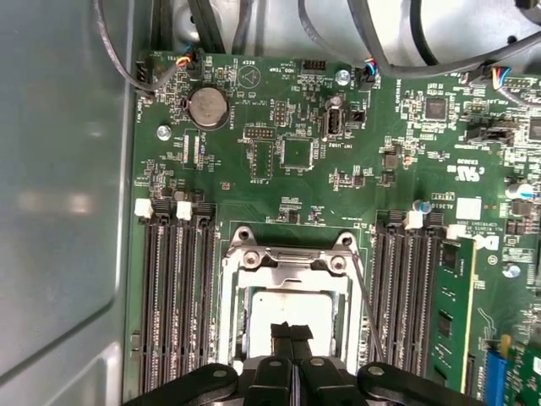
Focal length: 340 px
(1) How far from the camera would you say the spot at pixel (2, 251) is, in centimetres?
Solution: About 9.8 cm from the camera.
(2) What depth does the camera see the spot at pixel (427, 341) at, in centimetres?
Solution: 18.0 cm.
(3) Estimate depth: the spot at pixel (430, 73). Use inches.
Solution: Looks like 6.8 in.
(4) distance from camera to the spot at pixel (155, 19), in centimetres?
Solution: That's 19.4 cm.
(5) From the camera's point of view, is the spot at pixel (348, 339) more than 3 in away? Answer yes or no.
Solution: Yes
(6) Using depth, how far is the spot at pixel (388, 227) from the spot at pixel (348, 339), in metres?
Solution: It comes to 0.066 m.
